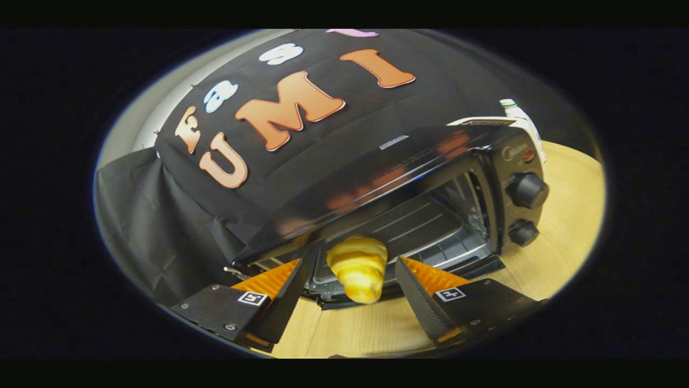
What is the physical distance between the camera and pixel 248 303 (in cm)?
6.5

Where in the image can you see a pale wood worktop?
[564, 237]

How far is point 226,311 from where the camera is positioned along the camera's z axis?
0.050 m

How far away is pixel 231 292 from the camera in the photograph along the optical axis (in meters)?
0.069

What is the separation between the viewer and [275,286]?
9.9 centimetres

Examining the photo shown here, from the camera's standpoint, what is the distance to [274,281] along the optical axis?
0.105 metres

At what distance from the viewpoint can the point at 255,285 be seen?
9.6 cm

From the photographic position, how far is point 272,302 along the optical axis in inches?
3.12
